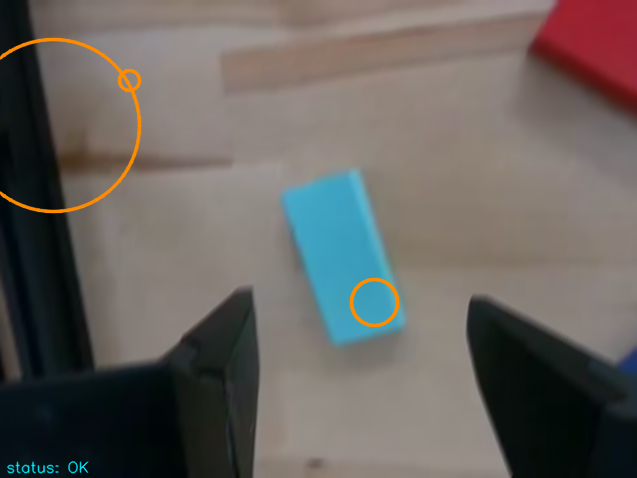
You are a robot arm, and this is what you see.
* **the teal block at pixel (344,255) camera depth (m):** 0.161
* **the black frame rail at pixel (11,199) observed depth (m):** 0.199
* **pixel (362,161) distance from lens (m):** 0.168
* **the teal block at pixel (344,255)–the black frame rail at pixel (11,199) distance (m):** 0.150
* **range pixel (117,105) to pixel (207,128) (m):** 0.043
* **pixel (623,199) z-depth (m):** 0.144
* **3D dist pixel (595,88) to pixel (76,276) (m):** 0.234
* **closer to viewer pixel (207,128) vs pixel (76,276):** pixel (207,128)
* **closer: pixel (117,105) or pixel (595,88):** pixel (595,88)
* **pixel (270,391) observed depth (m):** 0.201
